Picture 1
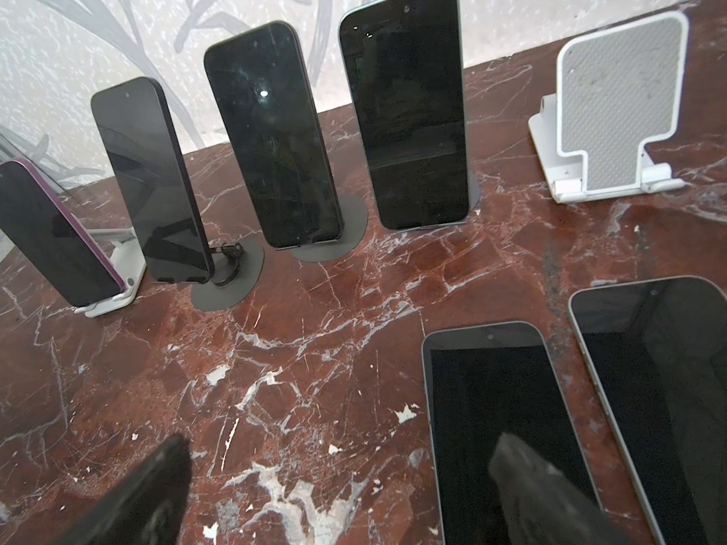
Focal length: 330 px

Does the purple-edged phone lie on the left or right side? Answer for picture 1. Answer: Left.
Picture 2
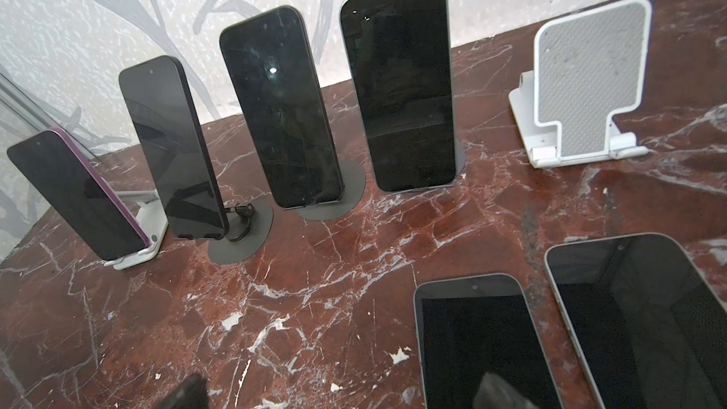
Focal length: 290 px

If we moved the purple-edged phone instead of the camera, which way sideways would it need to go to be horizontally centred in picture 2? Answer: Right.
